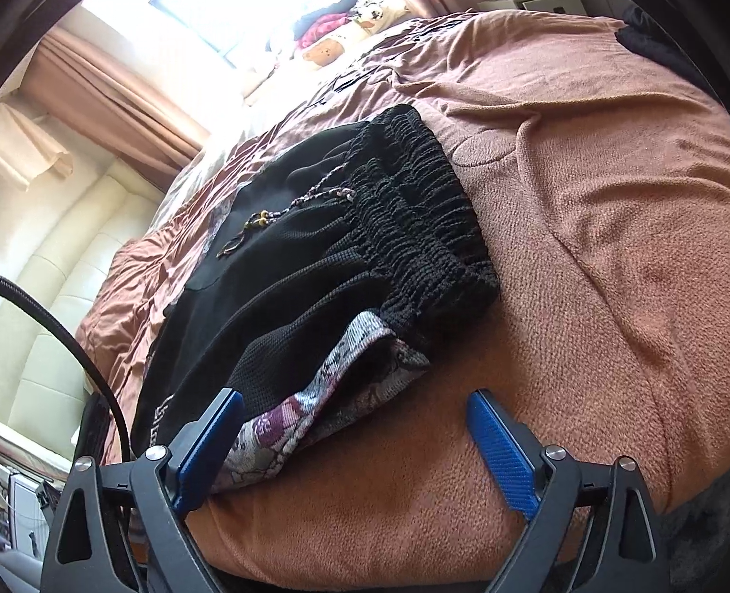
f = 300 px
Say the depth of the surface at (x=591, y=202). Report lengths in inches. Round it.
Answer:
Somewhere near 5 in.
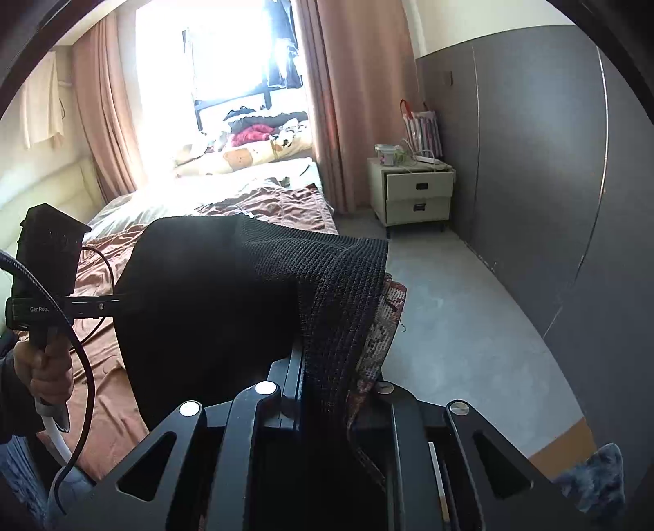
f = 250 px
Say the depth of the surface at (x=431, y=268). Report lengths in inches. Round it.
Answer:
Somewhere near 44 in.
